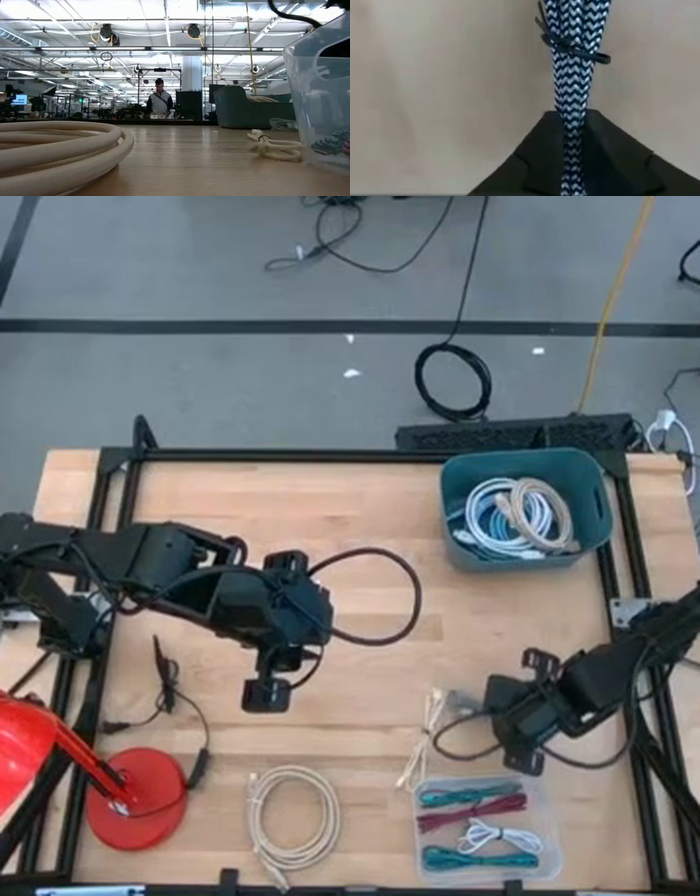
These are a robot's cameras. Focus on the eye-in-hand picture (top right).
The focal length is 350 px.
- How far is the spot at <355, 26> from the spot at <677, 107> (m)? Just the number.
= 0.12
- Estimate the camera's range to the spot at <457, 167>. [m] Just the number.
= 0.14
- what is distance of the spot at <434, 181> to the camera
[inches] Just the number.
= 5
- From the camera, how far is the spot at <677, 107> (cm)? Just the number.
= 12
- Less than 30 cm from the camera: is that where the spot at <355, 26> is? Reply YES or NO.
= YES
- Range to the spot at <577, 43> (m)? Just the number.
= 0.10
